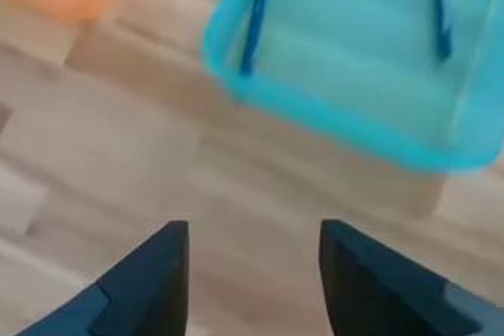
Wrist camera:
Operator: Fingertips: closer than 10 centimeters to the teal bin at (386, 19)? Write 1 for yes and 0 for no.
Robot: 0
